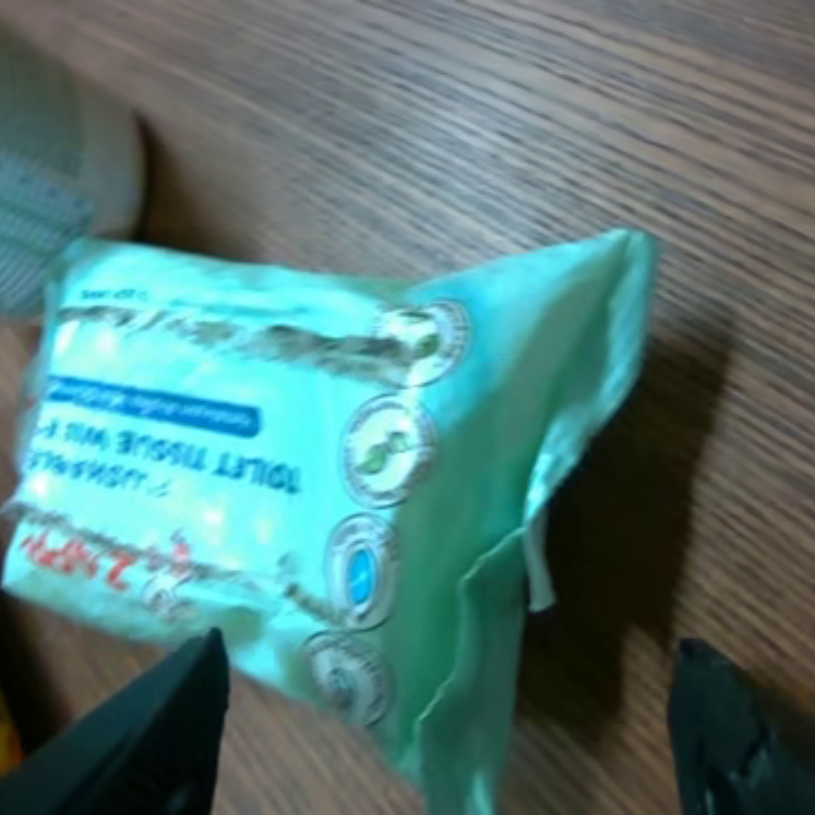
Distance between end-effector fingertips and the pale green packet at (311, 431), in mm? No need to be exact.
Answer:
38 mm
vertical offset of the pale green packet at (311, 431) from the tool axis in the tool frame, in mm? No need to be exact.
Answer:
25 mm up
